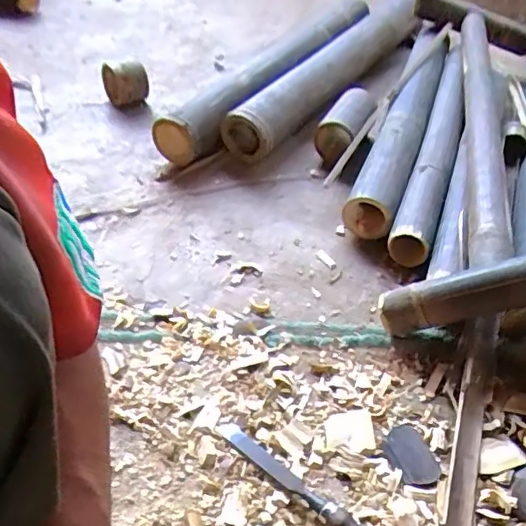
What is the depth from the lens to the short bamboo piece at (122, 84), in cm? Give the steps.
Edges: (124, 61), (124, 109)
Real size across the view ~ 8.5 cm
Size in pixels = 109 - 61 = 48 px
Focal length ~ 570 px
Distance = focal length * real size / size in pixels = 570 * 8.5 / 48 = 100.9 cm
